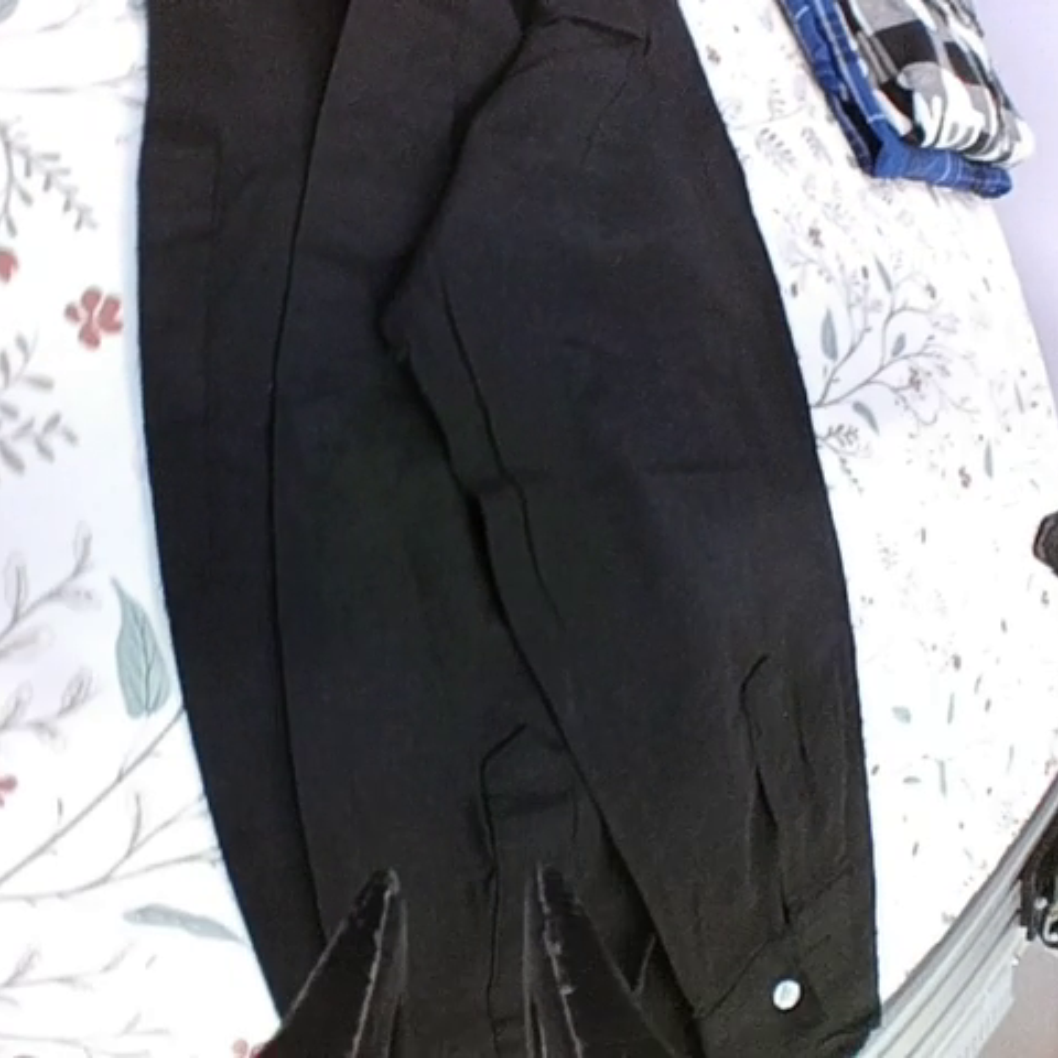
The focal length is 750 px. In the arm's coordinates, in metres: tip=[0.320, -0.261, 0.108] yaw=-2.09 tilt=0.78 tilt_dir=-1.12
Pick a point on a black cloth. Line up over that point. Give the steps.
Black cloth: at (494, 417)
Spot straight below the gripper: (278, 782)
Offset right in the image ≈ 0.060 m
Offset up in the image ≈ 0.102 m
Image right, in the arm's axes = (cos(yaw), sin(yaw)) = (cos(-2.09), sin(-2.09)) = (-0.496, -0.868)
Image up, in the arm's axes = (-sin(yaw), cos(yaw)) = (0.868, -0.496)
Move = offset right × image right + offset up × image up = 0.060 × (-0.496, -0.868) + 0.102 × (0.868, -0.496) = (0.059, -0.103) m
Target = tip + move = (0.320, -0.261) + (0.059, -0.103) = (0.379, -0.364) m
Length of the move = √(0.059² + (-0.103)²) = 0.119 m
Lined up to begin with (within 0.02 m)? 0.119 ≥ 0.02, so no
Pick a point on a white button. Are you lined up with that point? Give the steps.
White button: at (787, 992)
Spot straight below the gripper: (278, 782)
Offset right in the image ≈ 0.195 m
Offset up in the image ≈ -0.111 m
Image right, in the arm's axes = (cos(yaw), sin(yaw)) = (cos(-2.09), sin(-2.09)) = (-0.496, -0.868)
Image up, in the arm's axes = (-sin(yaw), cos(yaw)) = (0.868, -0.496)
Move = offset right × image right + offset up × image up = 0.195 × (-0.496, -0.868) + (-0.111) × (0.868, -0.496) = (-0.193, -0.114) m
Target = tip + move = (0.320, -0.261) + (-0.193, -0.114) = (0.127, -0.375) m
Length of the move = √((-0.193)² + (-0.114)²) = 0.224 m
Lined up (within 0.02 m)? 0.224 ≥ 0.02, so no
